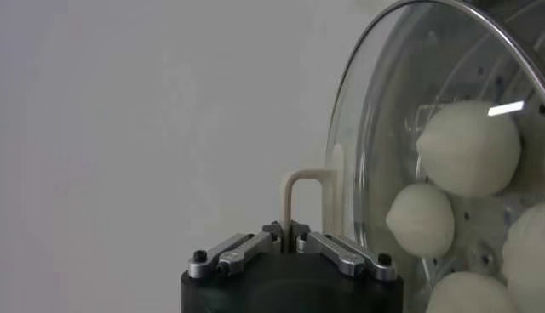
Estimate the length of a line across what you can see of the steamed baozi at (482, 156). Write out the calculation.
True size ≈ 8.0 cm
Endpoints: (429, 120), (511, 177)
Size in pixels = √((511 − 429)² + (177 − 120)²) = 100 px
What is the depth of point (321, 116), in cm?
50.0
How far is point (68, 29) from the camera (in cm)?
50.2
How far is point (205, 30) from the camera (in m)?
0.494
